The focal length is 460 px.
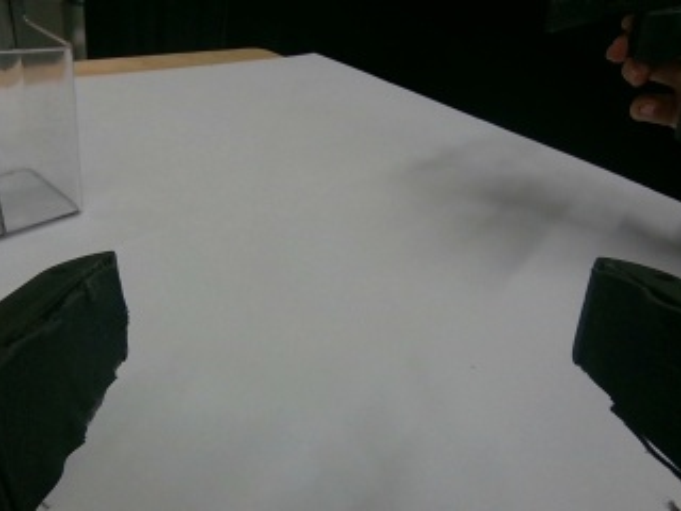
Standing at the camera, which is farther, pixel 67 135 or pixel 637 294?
pixel 67 135

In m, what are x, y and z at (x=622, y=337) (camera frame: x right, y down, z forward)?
(0.047, 0.014, 0.080)

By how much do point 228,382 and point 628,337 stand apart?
142 millimetres

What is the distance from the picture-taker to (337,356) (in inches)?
8.16

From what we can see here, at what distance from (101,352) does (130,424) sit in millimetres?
97

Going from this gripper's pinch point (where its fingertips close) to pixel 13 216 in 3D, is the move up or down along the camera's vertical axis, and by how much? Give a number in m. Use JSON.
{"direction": "up", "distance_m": 0.027}

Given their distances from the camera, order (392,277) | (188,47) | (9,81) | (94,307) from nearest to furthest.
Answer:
(94,307) < (9,81) < (392,277) < (188,47)

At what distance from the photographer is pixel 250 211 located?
284 millimetres

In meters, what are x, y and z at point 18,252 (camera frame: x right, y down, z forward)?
(-0.152, -0.002, 0.206)

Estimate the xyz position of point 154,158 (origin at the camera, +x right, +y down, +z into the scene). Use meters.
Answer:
(-0.128, -0.066, 0.307)

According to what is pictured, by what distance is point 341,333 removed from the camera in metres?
0.219

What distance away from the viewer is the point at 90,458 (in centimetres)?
14.3

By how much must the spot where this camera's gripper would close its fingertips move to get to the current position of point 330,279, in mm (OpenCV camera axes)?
(-7, 6, 136)

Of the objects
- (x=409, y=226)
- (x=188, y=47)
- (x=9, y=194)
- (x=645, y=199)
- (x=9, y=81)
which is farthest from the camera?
(x=188, y=47)

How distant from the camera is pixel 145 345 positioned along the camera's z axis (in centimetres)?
18.3

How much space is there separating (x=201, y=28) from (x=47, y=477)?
109.00 inches

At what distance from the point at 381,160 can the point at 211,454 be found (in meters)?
0.298

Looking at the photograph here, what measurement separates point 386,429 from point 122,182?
212mm

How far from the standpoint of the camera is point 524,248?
0.337 metres

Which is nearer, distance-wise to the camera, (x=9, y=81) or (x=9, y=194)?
(x=9, y=81)

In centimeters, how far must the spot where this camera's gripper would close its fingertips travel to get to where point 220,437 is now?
8.6

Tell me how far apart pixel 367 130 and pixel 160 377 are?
337 millimetres

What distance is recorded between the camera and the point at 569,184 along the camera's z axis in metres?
0.464

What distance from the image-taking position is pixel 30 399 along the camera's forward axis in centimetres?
5.8

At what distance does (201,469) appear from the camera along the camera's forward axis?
0.492 feet

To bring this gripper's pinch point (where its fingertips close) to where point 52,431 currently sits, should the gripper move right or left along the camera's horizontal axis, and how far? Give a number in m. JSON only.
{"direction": "left", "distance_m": 0.042}

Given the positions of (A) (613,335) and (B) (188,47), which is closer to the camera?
(A) (613,335)
